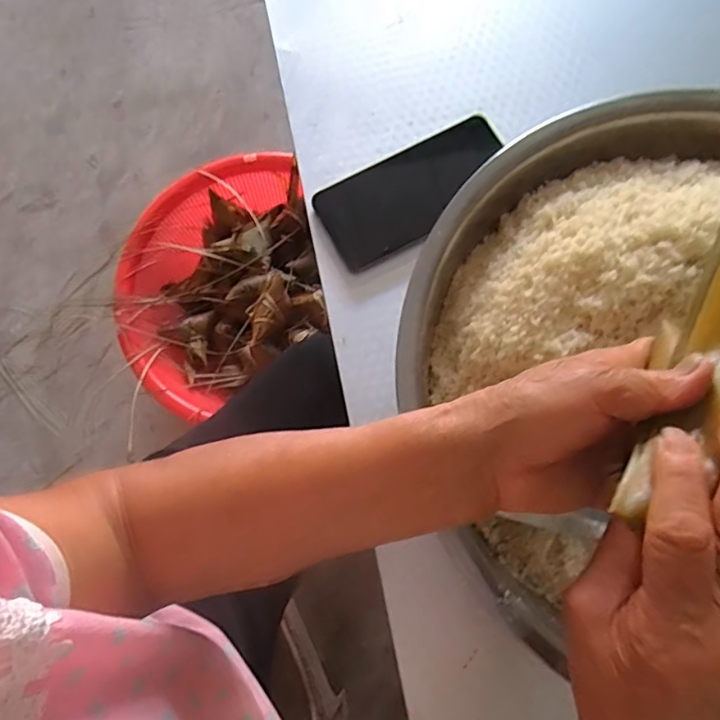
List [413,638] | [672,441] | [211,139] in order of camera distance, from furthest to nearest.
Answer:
[211,139]
[413,638]
[672,441]

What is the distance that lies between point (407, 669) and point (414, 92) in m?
0.465

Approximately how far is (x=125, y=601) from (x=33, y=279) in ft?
3.096

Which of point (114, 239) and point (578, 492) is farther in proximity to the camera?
point (114, 239)

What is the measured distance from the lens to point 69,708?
21.2 centimetres

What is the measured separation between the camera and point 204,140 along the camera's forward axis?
1.129 meters

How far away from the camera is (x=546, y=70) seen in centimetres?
50.4

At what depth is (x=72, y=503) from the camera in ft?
0.882

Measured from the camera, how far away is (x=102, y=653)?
0.226 m

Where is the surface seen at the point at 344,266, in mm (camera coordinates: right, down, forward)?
(-13, -78, 469)

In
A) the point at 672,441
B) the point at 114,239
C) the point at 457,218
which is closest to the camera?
the point at 672,441

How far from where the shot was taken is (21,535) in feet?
0.735

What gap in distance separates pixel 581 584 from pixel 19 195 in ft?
3.957

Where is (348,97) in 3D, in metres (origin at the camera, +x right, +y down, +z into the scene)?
(-0.011, -0.231, 0.496)

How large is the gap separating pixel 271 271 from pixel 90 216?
41.2 centimetres

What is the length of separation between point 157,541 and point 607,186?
338mm

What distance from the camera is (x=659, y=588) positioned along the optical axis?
0.193 m

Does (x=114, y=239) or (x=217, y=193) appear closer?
(x=217, y=193)

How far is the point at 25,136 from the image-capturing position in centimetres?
109.8

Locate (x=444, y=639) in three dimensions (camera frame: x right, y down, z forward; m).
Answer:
(0.059, 0.196, 0.394)

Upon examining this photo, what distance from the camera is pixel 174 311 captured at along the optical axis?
907mm

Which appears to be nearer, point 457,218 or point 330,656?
point 457,218

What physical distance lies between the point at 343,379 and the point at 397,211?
0.495ft
